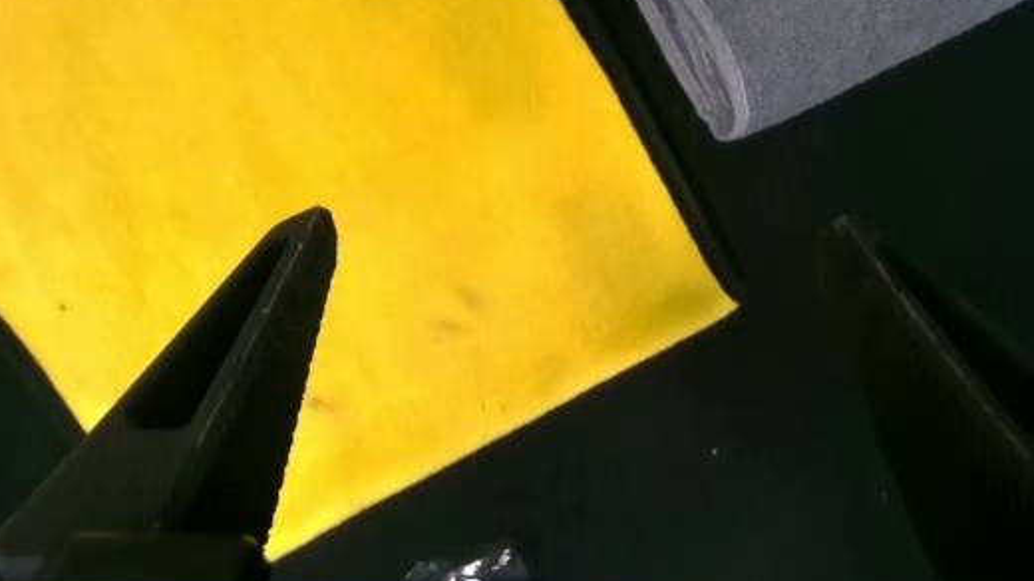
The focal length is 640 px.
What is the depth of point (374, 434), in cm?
28.2
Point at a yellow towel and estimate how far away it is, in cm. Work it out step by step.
Position in the image: (156, 90)
Endpoints: (16, 330), (567, 20)
Apparent span = sqrt((567 - 16)^2 + (330 - 20)^2) = 632 px
Physical span: about 27.4 cm
Depth = focal length * physical span / apparent span = 640 * 27.4 / 632 = 27.7 cm
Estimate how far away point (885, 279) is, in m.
0.100
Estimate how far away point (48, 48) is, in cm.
25.9
